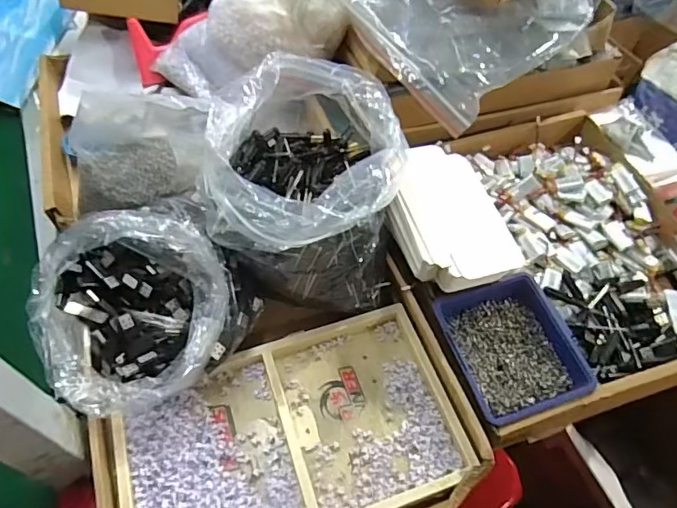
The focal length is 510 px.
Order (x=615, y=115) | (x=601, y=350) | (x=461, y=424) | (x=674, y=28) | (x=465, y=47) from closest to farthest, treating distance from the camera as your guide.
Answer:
(x=461, y=424) < (x=601, y=350) < (x=465, y=47) < (x=615, y=115) < (x=674, y=28)

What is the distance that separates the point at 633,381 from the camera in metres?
0.50

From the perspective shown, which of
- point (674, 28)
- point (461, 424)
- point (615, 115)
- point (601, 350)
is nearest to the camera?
point (461, 424)

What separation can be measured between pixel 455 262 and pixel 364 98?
0.19 m

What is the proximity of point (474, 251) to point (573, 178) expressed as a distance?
0.769 ft

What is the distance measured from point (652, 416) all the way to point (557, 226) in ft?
2.22

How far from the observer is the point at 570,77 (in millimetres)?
736

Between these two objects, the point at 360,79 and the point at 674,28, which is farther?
the point at 674,28

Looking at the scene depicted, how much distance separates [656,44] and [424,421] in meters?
1.76

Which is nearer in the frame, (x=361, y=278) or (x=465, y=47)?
(x=361, y=278)

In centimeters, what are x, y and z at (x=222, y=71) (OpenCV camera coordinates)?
(-16.4, -25.7, 72.0)

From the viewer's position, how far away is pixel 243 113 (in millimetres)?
506

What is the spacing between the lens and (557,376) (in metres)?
0.53

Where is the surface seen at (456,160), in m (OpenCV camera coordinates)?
(0.133, -0.106, 0.575)

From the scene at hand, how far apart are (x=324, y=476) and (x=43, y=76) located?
2.363ft

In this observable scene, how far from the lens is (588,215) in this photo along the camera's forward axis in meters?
0.63

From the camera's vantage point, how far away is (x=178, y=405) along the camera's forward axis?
0.53 meters

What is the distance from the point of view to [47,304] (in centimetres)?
48.9

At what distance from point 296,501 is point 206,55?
1.922 feet

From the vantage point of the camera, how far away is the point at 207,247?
51.0 cm

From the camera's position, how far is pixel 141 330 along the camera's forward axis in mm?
549

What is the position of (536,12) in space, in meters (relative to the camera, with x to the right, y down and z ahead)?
(0.250, -0.305, 0.645)

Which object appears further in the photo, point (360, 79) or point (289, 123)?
point (289, 123)
